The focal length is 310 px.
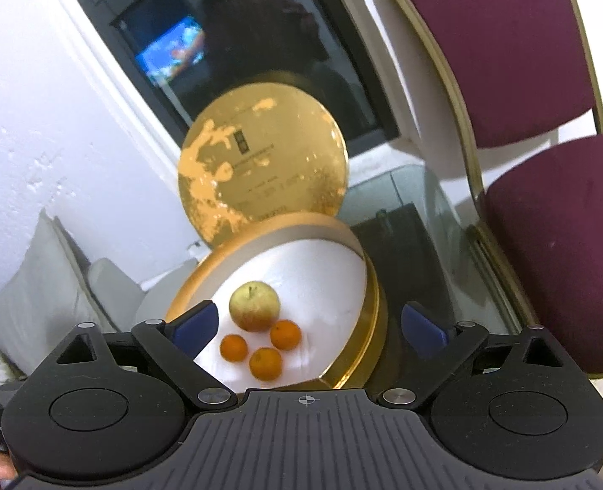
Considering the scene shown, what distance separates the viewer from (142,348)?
0.254 ft

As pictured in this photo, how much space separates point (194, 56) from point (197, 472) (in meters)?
0.715

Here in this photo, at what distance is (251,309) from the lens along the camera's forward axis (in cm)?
43.4

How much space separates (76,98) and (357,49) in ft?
1.987

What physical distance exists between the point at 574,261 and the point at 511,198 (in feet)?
0.509

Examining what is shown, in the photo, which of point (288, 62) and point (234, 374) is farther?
point (288, 62)

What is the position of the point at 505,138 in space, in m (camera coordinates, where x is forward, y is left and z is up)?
(0.439, -0.355, 0.185)

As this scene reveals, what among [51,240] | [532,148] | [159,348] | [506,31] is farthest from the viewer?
[51,240]

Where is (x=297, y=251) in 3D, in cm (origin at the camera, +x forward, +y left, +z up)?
(56.2, 0.8, -1.2)

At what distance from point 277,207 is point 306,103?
0.683ft

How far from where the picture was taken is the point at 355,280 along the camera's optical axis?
1.484 ft

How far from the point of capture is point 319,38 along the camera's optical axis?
0.548m

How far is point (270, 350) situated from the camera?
401 millimetres

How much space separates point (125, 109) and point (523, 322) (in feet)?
2.624

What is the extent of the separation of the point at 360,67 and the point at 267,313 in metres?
0.520

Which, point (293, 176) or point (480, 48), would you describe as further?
point (293, 176)

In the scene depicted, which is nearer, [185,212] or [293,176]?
[293,176]

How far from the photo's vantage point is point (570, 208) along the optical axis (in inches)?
13.32

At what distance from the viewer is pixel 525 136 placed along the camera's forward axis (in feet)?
1.412

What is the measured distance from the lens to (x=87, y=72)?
1.499ft

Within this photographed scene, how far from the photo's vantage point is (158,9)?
18.59 inches

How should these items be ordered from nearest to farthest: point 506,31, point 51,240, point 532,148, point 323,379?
point 323,379 < point 506,31 < point 532,148 < point 51,240

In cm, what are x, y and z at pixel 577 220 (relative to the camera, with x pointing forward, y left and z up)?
(32.0, -39.7, 3.3)
